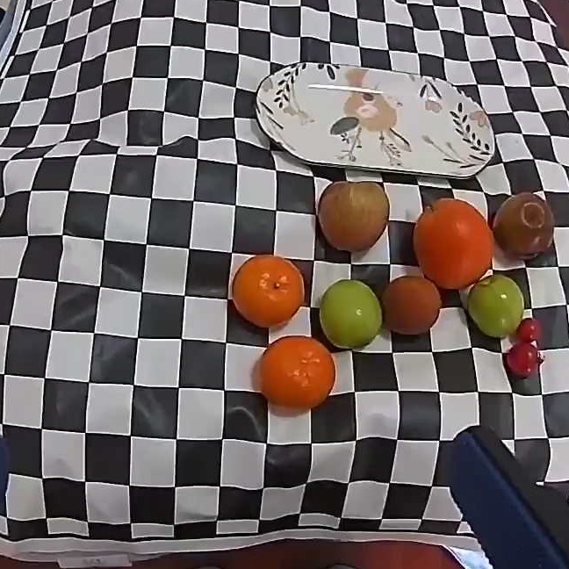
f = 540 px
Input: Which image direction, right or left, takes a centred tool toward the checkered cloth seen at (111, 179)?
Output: left
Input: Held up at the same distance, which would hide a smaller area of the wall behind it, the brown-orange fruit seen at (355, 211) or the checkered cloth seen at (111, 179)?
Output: the brown-orange fruit
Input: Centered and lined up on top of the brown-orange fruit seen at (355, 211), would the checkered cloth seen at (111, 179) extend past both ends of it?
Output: yes
